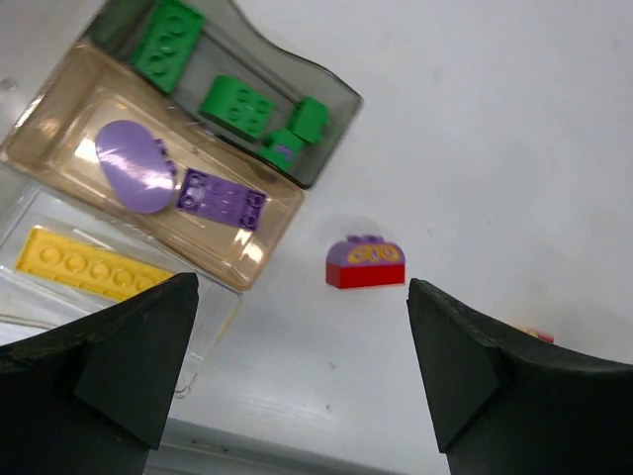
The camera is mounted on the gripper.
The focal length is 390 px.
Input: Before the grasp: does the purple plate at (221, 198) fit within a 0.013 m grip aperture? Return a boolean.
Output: false
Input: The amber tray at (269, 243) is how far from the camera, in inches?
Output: 10.6
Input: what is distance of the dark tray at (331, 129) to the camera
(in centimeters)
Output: 29.3
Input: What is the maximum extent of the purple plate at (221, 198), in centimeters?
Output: 6.2
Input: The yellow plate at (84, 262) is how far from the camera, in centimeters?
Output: 26.7
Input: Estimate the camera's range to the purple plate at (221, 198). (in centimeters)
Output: 28.9
